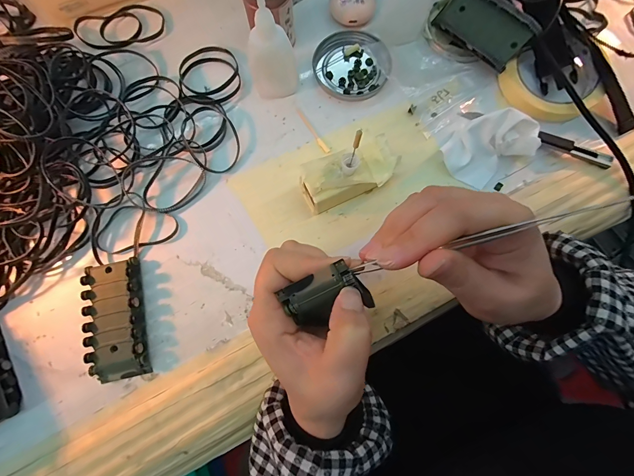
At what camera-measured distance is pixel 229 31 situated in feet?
1.10

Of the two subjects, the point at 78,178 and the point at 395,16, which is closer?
the point at 78,178

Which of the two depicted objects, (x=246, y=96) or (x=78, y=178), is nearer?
(x=78, y=178)

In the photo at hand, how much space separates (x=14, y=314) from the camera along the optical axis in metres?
0.27

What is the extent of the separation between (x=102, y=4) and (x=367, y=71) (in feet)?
0.97

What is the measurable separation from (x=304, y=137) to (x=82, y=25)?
0.919ft

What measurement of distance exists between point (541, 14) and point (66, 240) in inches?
19.56

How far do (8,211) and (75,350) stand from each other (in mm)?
130

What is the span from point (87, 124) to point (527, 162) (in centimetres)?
43.4

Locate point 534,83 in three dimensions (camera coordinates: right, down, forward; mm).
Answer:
(226, -160, 316)

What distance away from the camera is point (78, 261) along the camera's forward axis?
27.7cm

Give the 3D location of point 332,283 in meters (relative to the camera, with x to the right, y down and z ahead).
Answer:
(0.009, 0.025, 0.169)

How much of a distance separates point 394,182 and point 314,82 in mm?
134

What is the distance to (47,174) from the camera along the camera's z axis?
0.878 feet

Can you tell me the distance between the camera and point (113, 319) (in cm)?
25.2

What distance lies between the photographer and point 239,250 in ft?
0.92

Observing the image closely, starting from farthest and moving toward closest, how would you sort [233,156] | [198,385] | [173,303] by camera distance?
[233,156], [173,303], [198,385]

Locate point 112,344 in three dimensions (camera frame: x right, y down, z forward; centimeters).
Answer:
(-16.7, 8.7, 24.8)

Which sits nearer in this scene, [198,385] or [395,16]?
[198,385]

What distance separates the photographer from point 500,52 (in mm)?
295

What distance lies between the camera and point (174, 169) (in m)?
0.30

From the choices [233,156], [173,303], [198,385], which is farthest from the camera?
[233,156]

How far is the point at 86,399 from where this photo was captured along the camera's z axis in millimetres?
252
